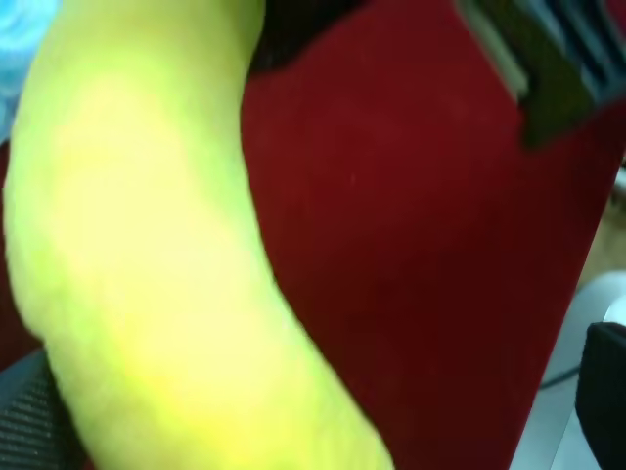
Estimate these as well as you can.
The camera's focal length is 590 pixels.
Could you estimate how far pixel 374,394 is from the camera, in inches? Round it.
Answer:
14 in
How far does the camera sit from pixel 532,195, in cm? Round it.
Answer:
41 cm
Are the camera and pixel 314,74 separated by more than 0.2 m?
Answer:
yep
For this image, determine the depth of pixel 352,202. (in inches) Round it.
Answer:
15 in
